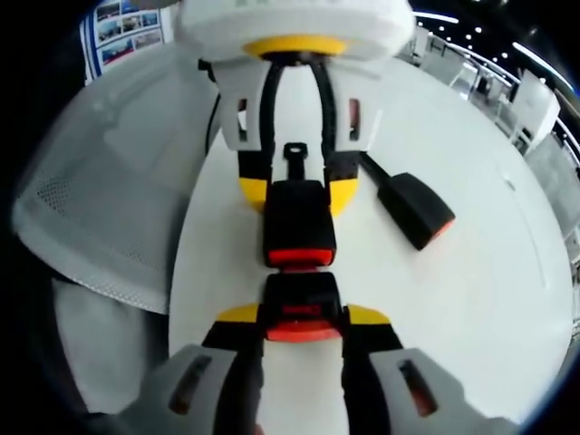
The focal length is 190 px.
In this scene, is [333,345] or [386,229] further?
[386,229]

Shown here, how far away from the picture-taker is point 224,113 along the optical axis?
96 millimetres

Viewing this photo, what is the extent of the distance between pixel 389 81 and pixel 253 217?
0.68 m

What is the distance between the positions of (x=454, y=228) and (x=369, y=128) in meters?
0.17

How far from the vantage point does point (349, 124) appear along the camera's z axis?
105 mm

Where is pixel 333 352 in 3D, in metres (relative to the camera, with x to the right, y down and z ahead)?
(0.027, 0.095, 0.114)

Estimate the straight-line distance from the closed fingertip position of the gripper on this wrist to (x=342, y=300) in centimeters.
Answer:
3.3

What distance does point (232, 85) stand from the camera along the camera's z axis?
0.08 m

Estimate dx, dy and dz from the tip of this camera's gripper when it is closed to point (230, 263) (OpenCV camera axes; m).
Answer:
(-0.059, -0.027, 0.026)

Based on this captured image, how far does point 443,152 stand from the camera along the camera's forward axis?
24.8 centimetres

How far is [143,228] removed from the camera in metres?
0.14

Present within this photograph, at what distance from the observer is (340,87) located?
0.282ft

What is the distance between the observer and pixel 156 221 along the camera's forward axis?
0.519ft

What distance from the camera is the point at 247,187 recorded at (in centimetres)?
14.0

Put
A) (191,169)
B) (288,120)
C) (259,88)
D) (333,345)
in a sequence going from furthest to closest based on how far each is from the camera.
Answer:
(288,120)
(191,169)
(333,345)
(259,88)

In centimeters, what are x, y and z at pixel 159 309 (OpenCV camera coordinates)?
(-12.5, 8.0, 12.8)

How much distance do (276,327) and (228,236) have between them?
0.09 m

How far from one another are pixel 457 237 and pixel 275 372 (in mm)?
225

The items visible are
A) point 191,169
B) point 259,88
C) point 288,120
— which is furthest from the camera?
point 288,120

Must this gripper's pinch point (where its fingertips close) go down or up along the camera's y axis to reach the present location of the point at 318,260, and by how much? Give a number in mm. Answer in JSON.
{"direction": "up", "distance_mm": 34}

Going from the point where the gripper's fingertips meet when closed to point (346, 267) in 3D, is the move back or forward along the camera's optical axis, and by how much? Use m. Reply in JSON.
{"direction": "forward", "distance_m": 0.025}

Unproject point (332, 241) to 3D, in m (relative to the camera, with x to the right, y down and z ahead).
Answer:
(0.025, 0.014, 0.130)

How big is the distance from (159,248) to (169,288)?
40 millimetres

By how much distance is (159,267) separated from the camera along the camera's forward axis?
0.14 m

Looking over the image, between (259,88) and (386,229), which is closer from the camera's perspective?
(259,88)

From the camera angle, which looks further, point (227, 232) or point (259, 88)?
point (227, 232)

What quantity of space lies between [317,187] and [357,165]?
0.139 feet
